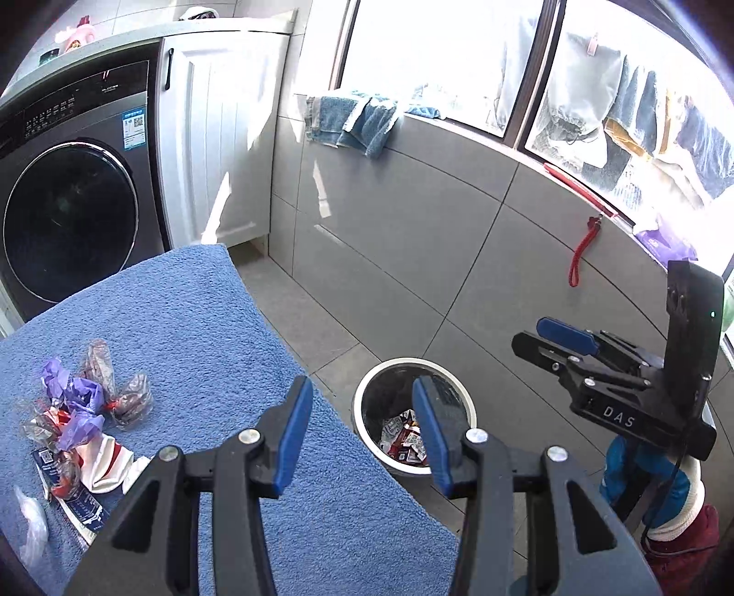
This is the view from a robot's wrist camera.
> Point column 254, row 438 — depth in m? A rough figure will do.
0.07 metres
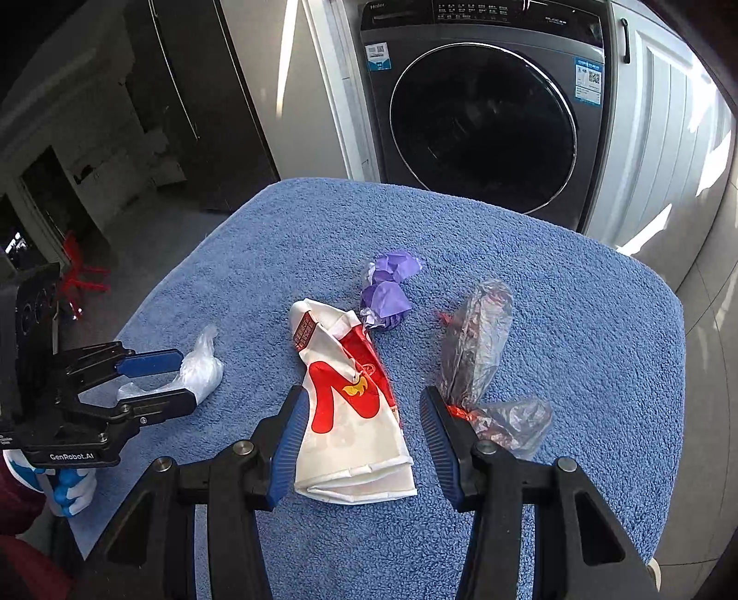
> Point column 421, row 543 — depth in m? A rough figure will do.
0.12 metres
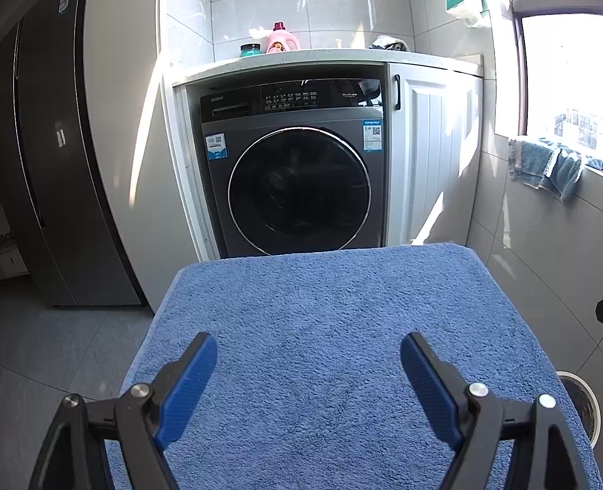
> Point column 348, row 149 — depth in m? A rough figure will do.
0.82 metres
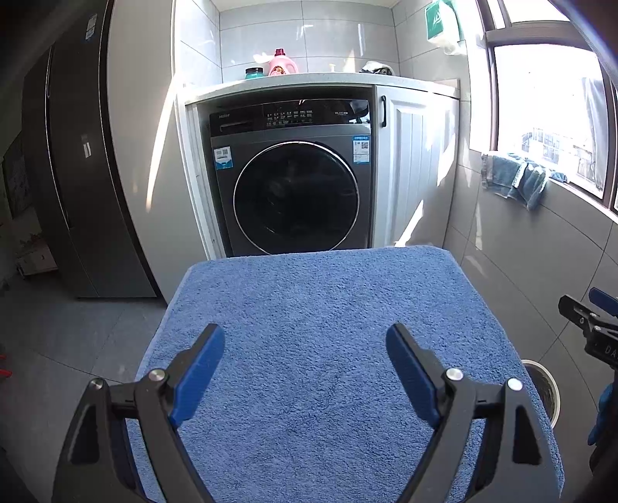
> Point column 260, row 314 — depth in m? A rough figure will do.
0.37 metres
